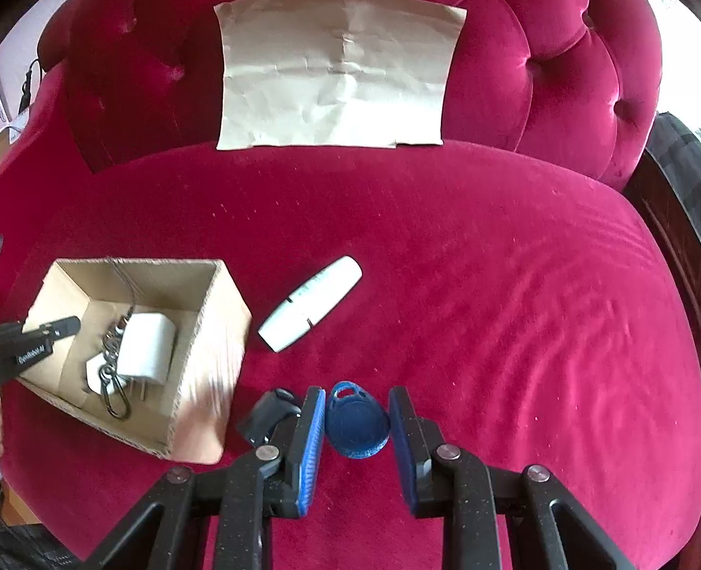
Would you say the cushion at <510, 297> is behind the keychain at <112, 370>, depth-wise, from the camera's view?
(A) No
(B) Yes
(B)
What is the depth separation between the open cardboard box at <207, 370> and the white charger at <146, 353>, the farther of the two?
(A) 1.1 inches
(B) 0.6 inches
(C) 2.0 inches
(A)
Which of the blue teardrop key fob at <357, 425> and the spot at <380, 538> is at the greater distance from the camera?
(A) the spot at <380, 538>
(B) the blue teardrop key fob at <357, 425>
(A)
Could you estimate how far the dark blue case at <268, 414> is from the camera?
(A) 10.1 inches
(B) 6.2 inches
(B)
